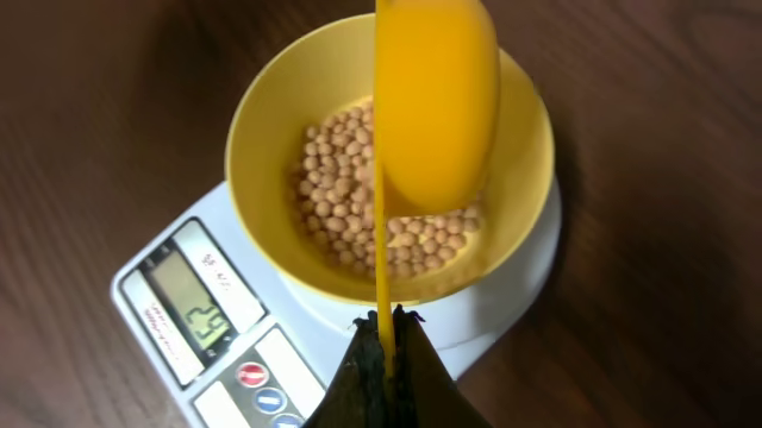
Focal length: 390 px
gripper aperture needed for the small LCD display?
About 1.9 centimetres.
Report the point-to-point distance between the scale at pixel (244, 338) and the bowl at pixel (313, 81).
About 12.5 centimetres.
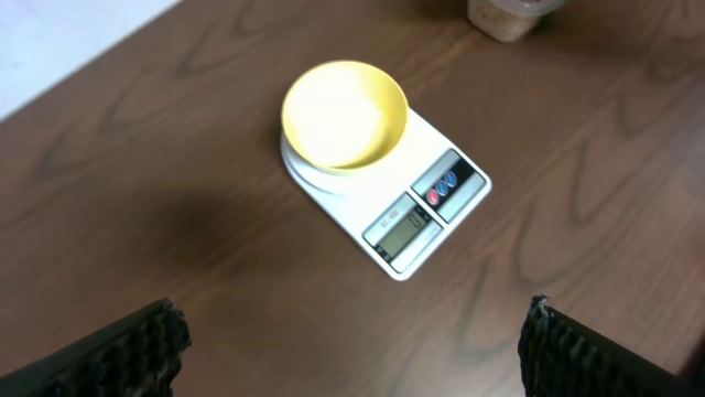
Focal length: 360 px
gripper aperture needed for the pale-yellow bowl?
About 11.5 centimetres.
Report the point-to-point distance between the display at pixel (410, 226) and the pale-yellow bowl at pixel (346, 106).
About 14.2 centimetres.
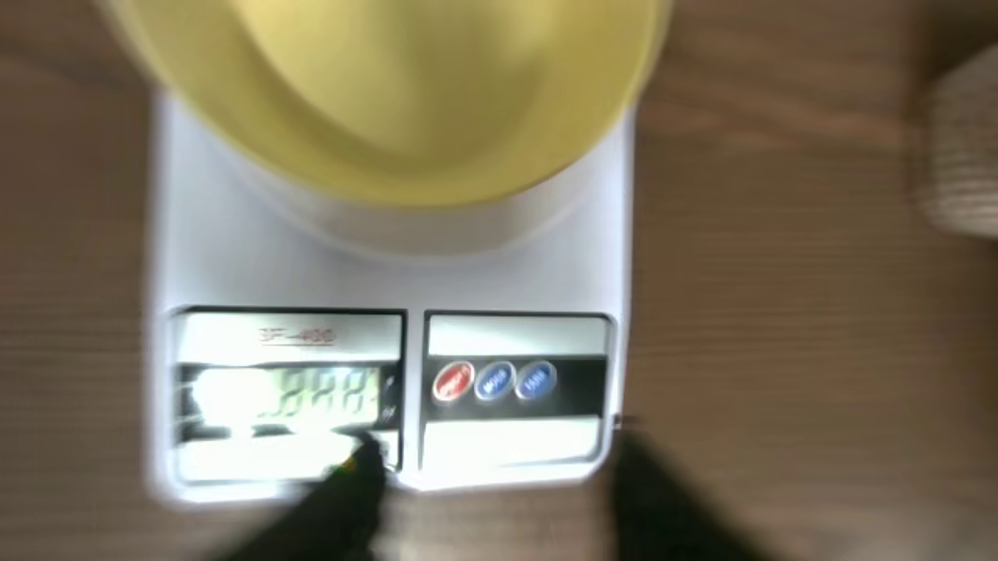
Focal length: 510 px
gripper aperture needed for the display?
About 1.9 centimetres.
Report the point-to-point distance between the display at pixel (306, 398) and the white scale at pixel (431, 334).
About 4.4 centimetres.
